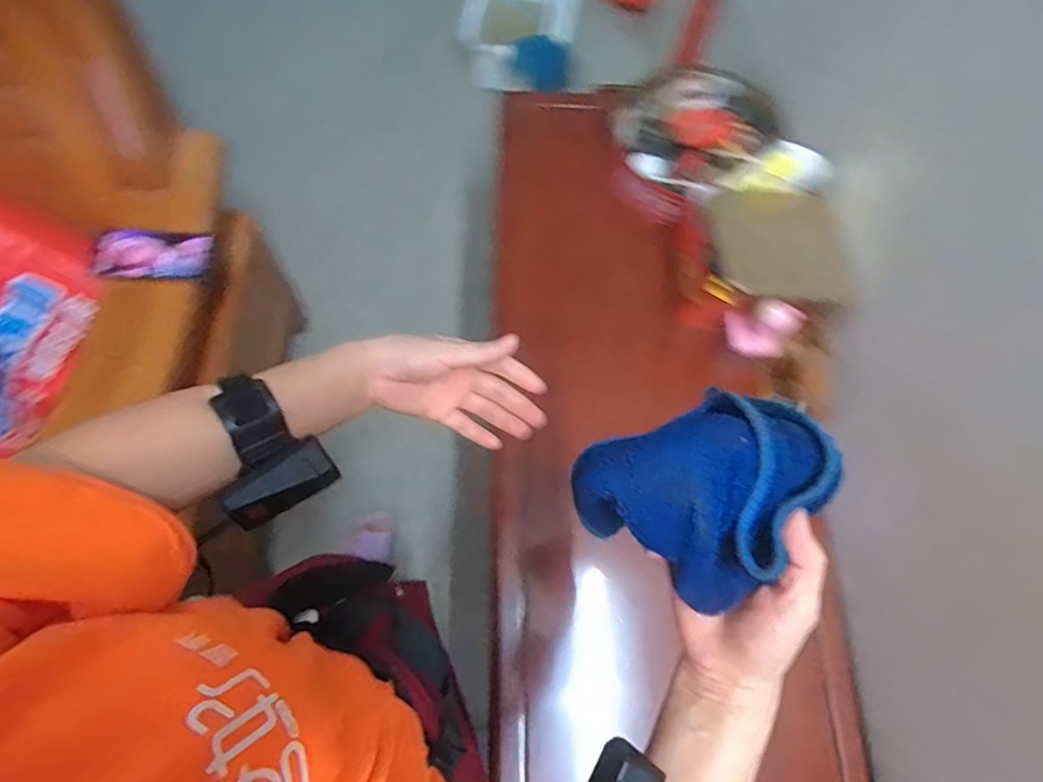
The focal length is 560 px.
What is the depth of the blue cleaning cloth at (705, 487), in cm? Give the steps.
Endpoints: (590, 446), (774, 583)
Actual size ≈ 12.4 cm
Size in the image = sqrt((774 - 590)^2 + (583 - 446)^2) = 229 px
Depth = focal length * actual size / size in the image = 560 * 12.4 / 229 = 30.3 cm
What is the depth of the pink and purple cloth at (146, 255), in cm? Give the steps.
Endpoints: (94, 253), (212, 257)
Actual size ≈ 17.1 cm
Size in the image = sqrt((212 - 94)^2 + (257 - 253)^2) = 118 px
Depth = focal length * actual size / size in the image = 560 * 17.1 / 118 = 81.2 cm
